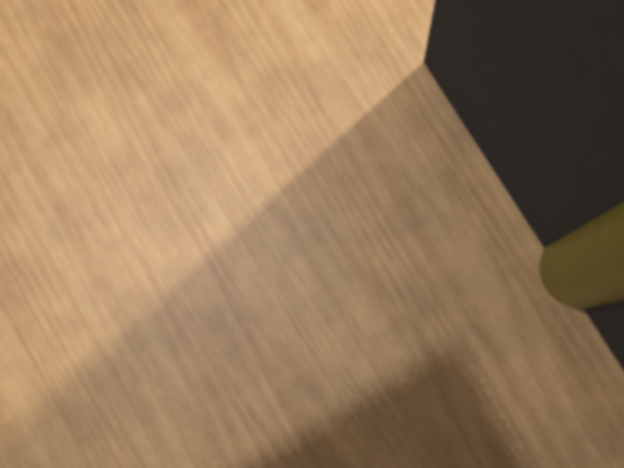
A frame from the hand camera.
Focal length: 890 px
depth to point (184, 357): 102.7 cm
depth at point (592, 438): 98.7 cm
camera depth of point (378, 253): 102.9 cm
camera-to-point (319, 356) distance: 101.8 cm
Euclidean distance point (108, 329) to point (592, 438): 55.9 cm
